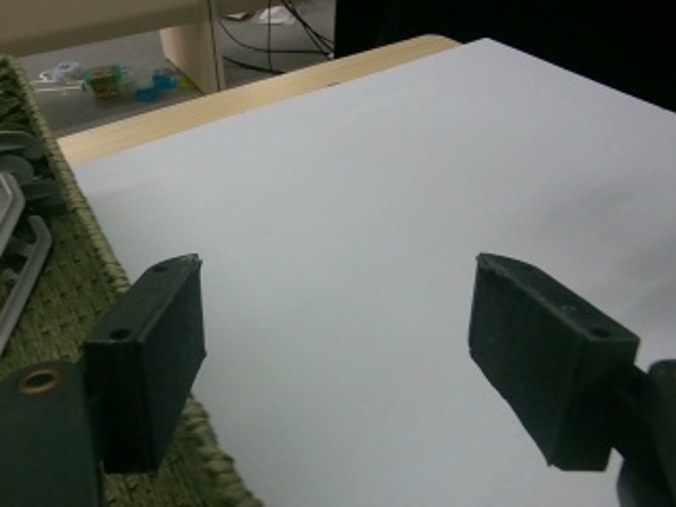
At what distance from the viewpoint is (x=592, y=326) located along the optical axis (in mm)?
74

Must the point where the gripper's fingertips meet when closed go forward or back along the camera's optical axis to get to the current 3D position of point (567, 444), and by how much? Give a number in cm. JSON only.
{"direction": "back", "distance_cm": 3.6}

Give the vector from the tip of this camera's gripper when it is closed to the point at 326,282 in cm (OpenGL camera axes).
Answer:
(-1.0, -1.4, -21.0)

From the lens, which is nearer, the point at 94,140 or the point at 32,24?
the point at 94,140

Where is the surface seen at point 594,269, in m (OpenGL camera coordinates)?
(0.188, -0.012, -0.352)

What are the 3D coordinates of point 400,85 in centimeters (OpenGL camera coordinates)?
(7.2, 19.9, -54.8)

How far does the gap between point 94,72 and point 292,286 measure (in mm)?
1972

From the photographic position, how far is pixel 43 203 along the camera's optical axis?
337 mm

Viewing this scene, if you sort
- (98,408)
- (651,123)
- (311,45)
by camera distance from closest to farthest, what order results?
(98,408) → (651,123) → (311,45)

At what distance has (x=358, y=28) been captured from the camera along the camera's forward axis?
4.884 feet

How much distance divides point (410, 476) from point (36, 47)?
1.681 metres

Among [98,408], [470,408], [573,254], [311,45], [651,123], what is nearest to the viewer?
[98,408]

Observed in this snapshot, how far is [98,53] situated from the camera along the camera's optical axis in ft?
6.731

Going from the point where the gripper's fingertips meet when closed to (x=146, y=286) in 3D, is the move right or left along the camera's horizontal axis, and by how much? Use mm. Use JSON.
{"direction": "left", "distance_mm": 38}

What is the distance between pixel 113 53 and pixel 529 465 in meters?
2.422

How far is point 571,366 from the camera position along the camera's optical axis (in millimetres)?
74

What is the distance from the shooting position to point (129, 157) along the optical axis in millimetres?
412

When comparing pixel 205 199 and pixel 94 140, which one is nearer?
pixel 205 199

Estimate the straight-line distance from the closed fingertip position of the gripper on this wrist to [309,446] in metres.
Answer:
0.160

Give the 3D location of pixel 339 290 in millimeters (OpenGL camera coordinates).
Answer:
(0, -26, -318)

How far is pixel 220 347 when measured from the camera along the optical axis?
0.278 meters

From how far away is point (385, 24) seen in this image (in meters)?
1.403

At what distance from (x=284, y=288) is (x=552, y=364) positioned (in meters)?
0.249

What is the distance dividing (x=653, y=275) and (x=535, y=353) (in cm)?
33.1

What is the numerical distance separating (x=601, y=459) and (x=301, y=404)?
0.197 meters

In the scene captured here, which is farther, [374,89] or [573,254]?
[374,89]

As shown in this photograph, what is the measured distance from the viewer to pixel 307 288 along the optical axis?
318 mm
